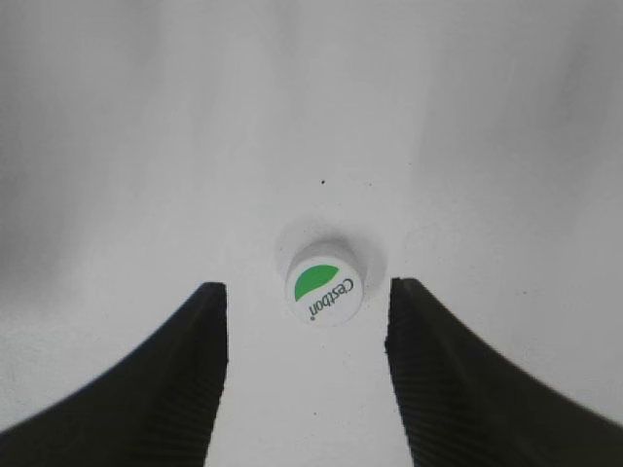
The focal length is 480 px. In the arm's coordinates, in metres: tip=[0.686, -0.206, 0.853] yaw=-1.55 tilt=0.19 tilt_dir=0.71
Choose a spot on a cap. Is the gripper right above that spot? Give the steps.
Cap: pixel (327, 284)
Where the gripper would land: (326, 232)
Error right in the image ≈ 0.001 m
Error up in the image ≈ -0.017 m
Image right, in the arm's axes = (cos(yaw), sin(yaw)) = (cos(-1.55), sin(-1.55)) = (0.021, -1.000)
Image up, in the arm's axes = (-sin(yaw), cos(yaw)) = (1.000, 0.021)
Move = error right × image right + error up × image up = 0.001 × (0.021, -1.000) + (-0.017) × (1.000, 0.021) = (-0.017, -0.001) m
Target = tip + move = (0.686, -0.206) + (-0.017, -0.001) = (0.669, -0.207) m
Distance to move = √((-0.017)² + (-0.001)²) = 0.017 m
Lined up (within 0.02 m)? 0.017 < 0.02, so yes
